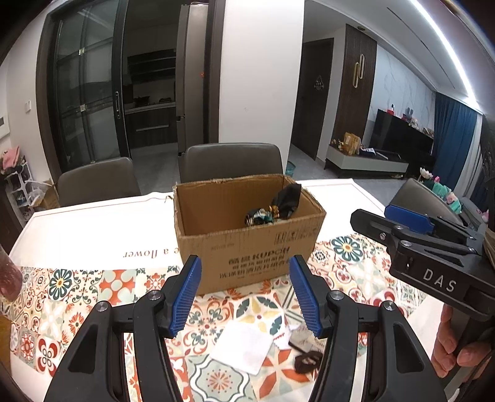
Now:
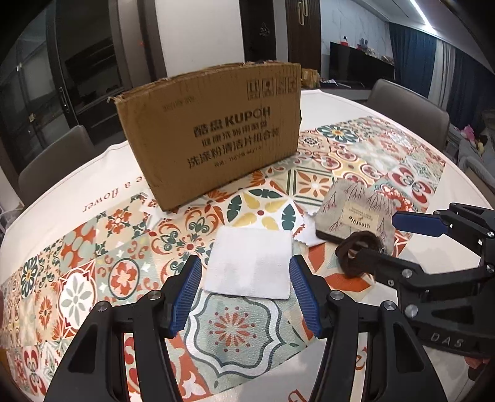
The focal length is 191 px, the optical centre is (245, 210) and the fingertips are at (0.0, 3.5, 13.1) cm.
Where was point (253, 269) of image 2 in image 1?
[242, 354]
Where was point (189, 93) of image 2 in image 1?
[231, 241]
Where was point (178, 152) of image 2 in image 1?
[214, 270]
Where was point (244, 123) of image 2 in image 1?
[266, 257]
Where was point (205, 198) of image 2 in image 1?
[225, 293]
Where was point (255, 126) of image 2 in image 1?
[274, 258]
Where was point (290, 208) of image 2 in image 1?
[279, 319]
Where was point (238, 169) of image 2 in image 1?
[254, 279]
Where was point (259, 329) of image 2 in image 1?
[234, 385]
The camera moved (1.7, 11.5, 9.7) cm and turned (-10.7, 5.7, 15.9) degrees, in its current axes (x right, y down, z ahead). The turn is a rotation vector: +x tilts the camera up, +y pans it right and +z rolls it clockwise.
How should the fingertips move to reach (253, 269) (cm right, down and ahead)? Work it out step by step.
Match in image 1: (242, 354)
Lens distortion: too large to triangulate
Estimated depth ≈ 17.6 cm
Right of the camera ≈ 0.8 cm
Down from the camera ≈ 5.7 cm
From the fingertips = (right, down, depth) - fingertips = (0.8, 5.7, 17.6) - (0.0, 3.5, 13.1) = (0.8, 2.2, 4.5) cm
Between the fingers? no
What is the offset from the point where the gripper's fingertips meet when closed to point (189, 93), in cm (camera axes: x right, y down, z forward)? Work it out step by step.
Match in image 1: (231, 241)
Lens distortion: too large to triangulate
Estimated depth ≈ 15.4 cm
Right of the camera ≈ -5.4 cm
Down from the camera ≈ -11.3 cm
From the fingertips = (right, down, depth) - fingertips = (-5.4, -11.3, 15.4) - (0.0, 3.5, 13.1) = (-5.4, -14.8, 2.3) cm
Between the fingers? no
